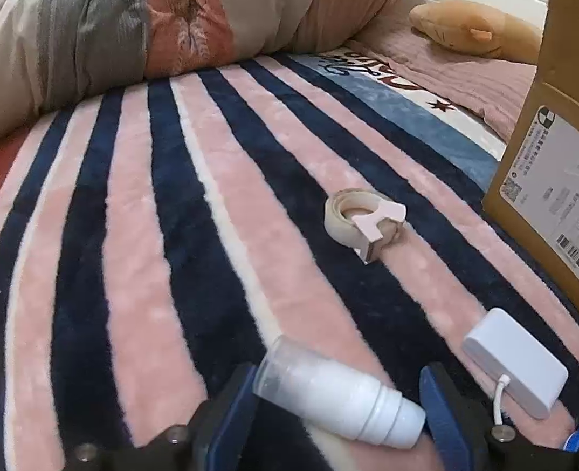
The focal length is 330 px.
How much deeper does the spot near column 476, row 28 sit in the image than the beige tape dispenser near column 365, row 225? 17.1 cm.
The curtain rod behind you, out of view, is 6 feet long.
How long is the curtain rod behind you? The curtain rod behind me is 6 feet long.
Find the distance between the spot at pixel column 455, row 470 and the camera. 6.3 cm.
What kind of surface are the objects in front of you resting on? They are resting on striped fabric in dark navy, pink and cream, which looks like bedding.
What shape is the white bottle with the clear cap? Roughly cylindrical
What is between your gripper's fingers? A white bottle with a clear cap
